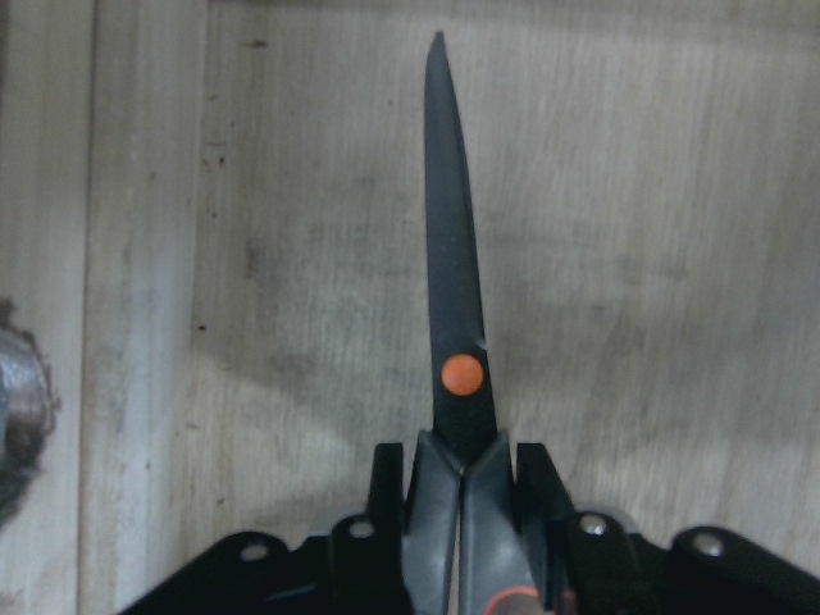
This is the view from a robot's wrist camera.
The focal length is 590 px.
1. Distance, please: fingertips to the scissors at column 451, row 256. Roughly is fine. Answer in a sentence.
The separation between the fingertips and the scissors at column 451, row 256 measures 7 centimetres.
